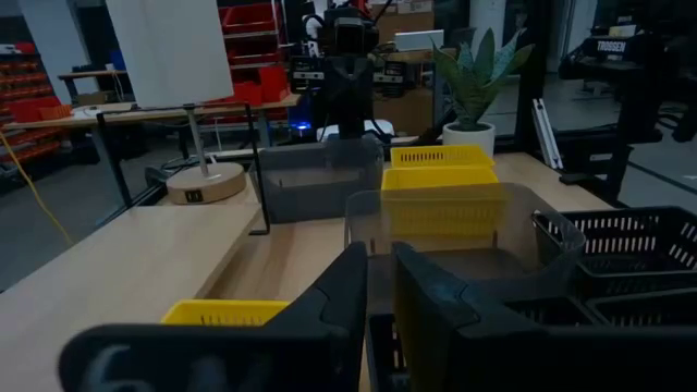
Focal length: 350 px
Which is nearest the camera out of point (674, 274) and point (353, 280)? Between point (353, 280) and point (674, 274), the nearer to the camera turns out to be point (353, 280).
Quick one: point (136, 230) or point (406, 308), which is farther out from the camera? Between point (406, 308) and point (136, 230), the more distant from the lens is point (136, 230).
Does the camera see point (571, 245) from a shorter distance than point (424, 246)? Yes.
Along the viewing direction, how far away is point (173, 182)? From the lens, point (173, 182) is about 59.8 centimeters away.
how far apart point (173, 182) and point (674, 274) The estimated distance from point (674, 274) to point (173, 182) is 65.3 centimeters.
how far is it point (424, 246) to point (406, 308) The distance separating point (424, 246) and point (406, 308) is roughly 36.6 centimeters.
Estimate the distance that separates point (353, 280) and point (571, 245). The distance from point (353, 280) to point (571, 245) is 30.6 centimeters.
